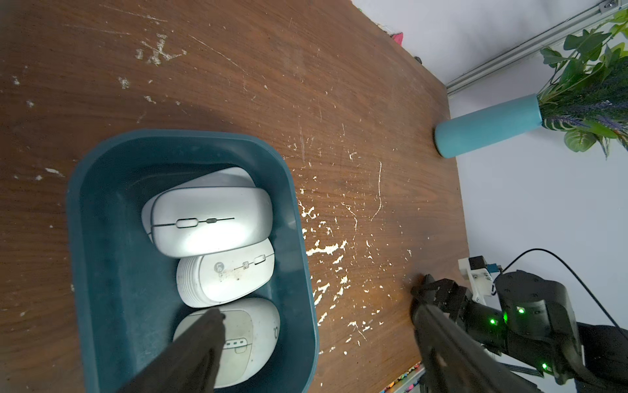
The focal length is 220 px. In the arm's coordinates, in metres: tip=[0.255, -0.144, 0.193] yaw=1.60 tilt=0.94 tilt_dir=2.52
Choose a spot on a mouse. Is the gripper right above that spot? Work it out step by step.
Mouse: pixel (217, 277)
Going straight down, the gripper lands at: (216, 282)
Error right in the picture ≈ 0.000 m
Error up in the picture ≈ 0.005 m
Picture right, in the arm's axes = (cos(yaw), sin(yaw)) = (cos(1.60), sin(1.60)) = (-0.029, 1.000)
Picture up, in the arm's axes = (-sin(yaw), cos(yaw)) = (-1.000, -0.029)
Move = error right × picture right + error up × picture up = 0.000 × (-0.029, 1.000) + 0.005 × (-1.000, -0.029) = (-0.005, 0.000) m
New position = tip + move = (0.255, -0.144) + (-0.005, 0.000) = (0.250, -0.144) m
Length of the move = √((-0.005)² + 0.000²) = 0.005 m
Lined up (within 0.02 m)? 0.005 < 0.02, so yes
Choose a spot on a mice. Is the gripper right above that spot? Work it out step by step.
Mice: pixel (203, 220)
Going straight down, the gripper lands at: (216, 282)
Error right in the picture ≈ -0.020 m
Error up in the picture ≈ 0.052 m
Picture right, in the arm's axes = (cos(yaw), sin(yaw)) = (cos(1.60), sin(1.60)) = (-0.029, 1.000)
Picture up, in the arm's axes = (-sin(yaw), cos(yaw)) = (-1.000, -0.029)
Move = error right × picture right + error up × picture up = -0.020 × (-0.029, 1.000) + 0.052 × (-1.000, -0.029) = (-0.051, -0.022) m
New position = tip + move = (0.255, -0.144) + (-0.051, -0.022) = (0.204, -0.166) m
Length of the move = √((-0.051)² + (-0.022)²) = 0.056 m
Lined up (within 0.02 m)? 0.056 ≥ 0.02, so no
